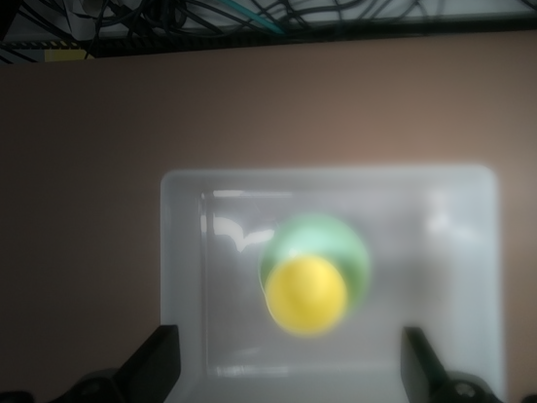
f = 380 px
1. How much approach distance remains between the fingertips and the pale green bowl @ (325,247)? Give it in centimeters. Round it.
About 25 cm.
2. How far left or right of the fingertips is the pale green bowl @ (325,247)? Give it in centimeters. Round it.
2 cm to the right.
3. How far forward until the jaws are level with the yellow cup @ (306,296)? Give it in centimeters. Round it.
About 20 cm.
